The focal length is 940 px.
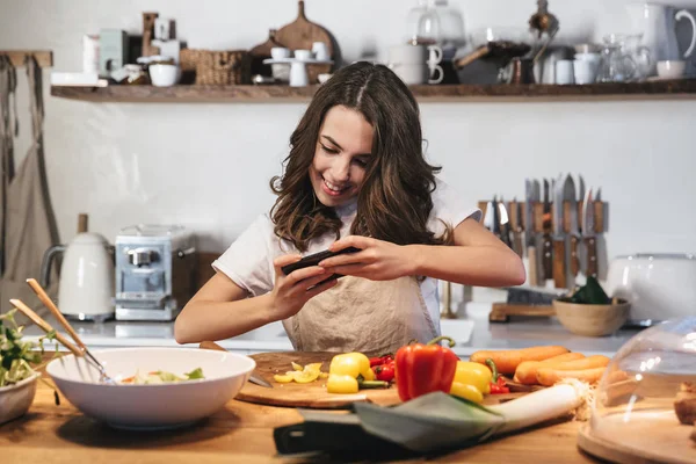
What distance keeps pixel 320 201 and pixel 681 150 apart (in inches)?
76.7

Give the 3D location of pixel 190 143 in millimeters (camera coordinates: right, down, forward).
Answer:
(-651, -367, 3902)

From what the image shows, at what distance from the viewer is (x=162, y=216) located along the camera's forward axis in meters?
3.94

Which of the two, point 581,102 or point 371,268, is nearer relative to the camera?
point 371,268

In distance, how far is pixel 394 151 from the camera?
2207 millimetres

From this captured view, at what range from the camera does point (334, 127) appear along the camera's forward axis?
221 centimetres

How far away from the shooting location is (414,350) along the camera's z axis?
5.03ft

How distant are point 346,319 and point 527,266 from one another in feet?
5.07

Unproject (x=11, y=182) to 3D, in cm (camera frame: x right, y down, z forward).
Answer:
(-141, -21, 394)

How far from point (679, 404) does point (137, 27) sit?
3.05 m

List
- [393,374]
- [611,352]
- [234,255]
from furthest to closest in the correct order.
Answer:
[611,352]
[234,255]
[393,374]

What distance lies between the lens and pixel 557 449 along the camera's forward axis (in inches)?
54.6

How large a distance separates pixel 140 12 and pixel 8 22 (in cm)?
56

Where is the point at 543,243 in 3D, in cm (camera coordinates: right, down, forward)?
(77, 4, 371)

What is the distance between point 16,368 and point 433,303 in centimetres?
120

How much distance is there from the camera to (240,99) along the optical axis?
377 cm

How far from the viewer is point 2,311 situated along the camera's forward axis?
150 inches

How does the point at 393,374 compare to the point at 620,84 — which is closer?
the point at 393,374

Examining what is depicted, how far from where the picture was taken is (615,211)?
3705mm

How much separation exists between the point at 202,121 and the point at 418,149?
1.80 m

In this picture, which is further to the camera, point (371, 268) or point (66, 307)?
point (66, 307)

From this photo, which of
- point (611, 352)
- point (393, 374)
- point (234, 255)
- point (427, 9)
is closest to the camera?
point (393, 374)

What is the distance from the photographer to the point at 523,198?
375 centimetres
